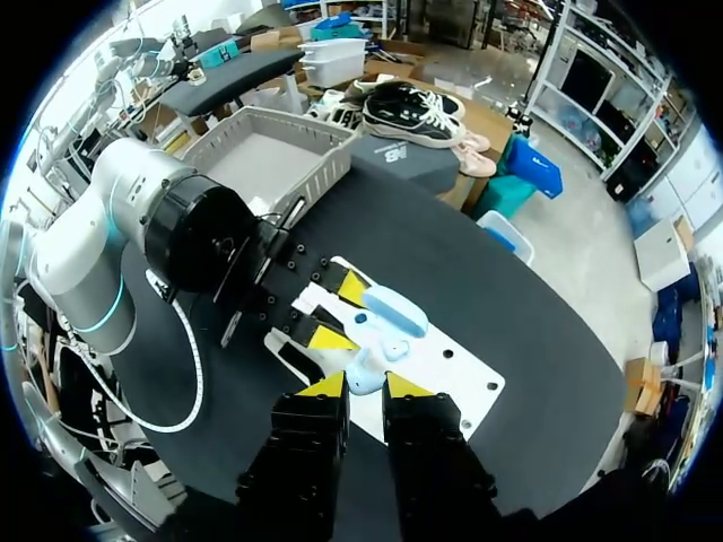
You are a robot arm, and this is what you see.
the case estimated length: 45 millimeters.
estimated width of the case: 19 millimeters.
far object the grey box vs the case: The grey box.
